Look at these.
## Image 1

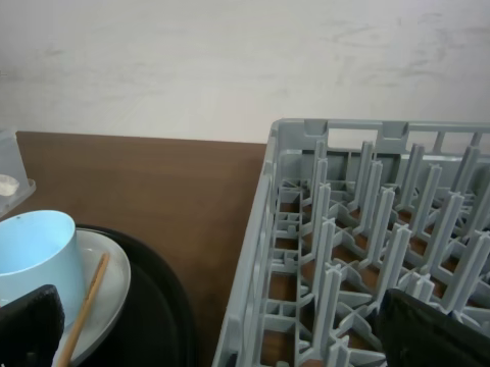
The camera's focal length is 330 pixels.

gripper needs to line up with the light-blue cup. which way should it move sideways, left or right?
Left
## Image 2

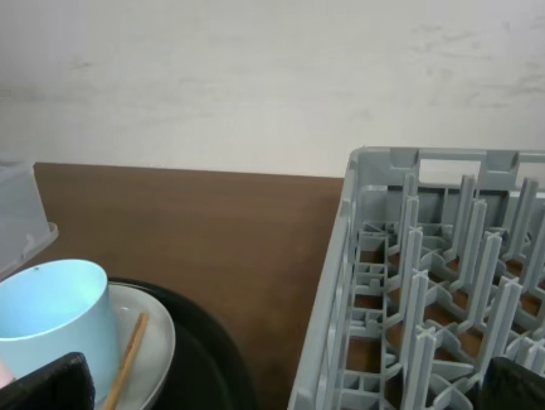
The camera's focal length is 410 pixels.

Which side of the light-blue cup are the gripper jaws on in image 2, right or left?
Right
